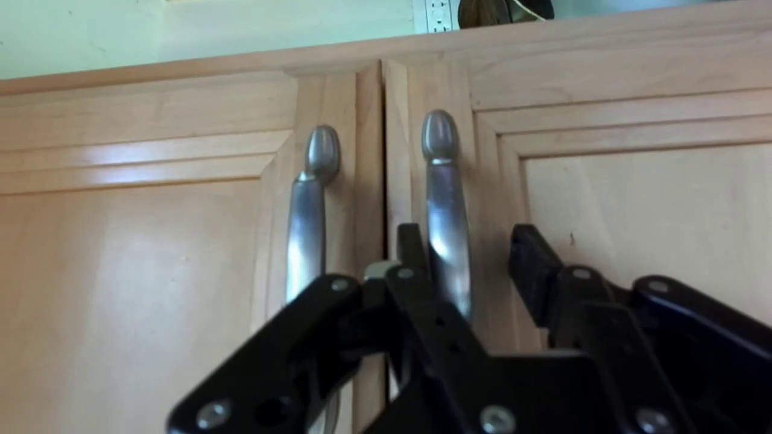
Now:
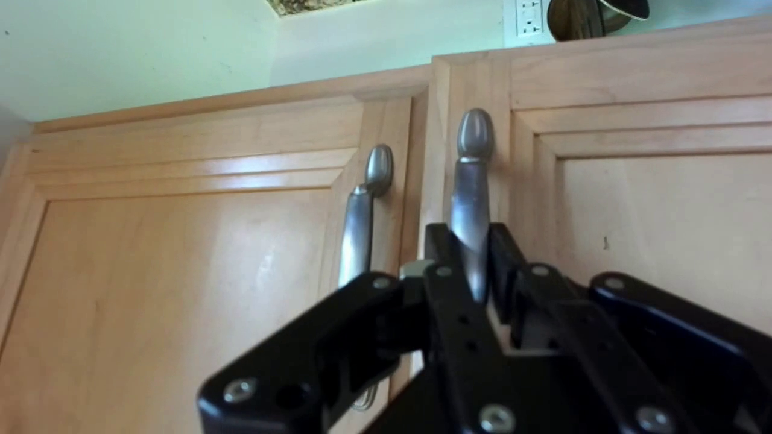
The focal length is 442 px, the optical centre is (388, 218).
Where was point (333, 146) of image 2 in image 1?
[262, 128]
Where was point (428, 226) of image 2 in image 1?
moved
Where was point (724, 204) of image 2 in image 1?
[686, 185]
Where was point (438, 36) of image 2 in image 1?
[348, 31]
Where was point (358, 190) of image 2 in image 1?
[304, 176]
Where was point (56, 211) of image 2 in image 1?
out of view
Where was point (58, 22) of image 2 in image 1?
out of view
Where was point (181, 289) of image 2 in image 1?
[54, 315]
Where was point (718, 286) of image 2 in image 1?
[692, 267]
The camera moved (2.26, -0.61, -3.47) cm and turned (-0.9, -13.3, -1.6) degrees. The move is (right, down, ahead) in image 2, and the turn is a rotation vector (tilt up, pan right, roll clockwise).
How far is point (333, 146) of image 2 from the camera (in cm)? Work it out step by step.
Same point in image 1: (262, 128)
Lens distortion: small
Without the rotation = (262, 128) rotated by (0.9, 13.3, 1.6) degrees = (370, 122)
Shift in x = 370 - 333 = 37 px
Pixels from centre = 370 - 388 = -18 px
Depth = (focal length * move right - pixels from centre * move ahead) / shift = (442 * 2.26 - (-18) * (-3.47)) / 37 = (998.92 - 62.46) / 37 = 936.46 / 37 = 25.3 cm
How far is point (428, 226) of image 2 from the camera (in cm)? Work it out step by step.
Same point in image 1: it moved, so can't triangulate
Depth by eye ~ 16.4 cm
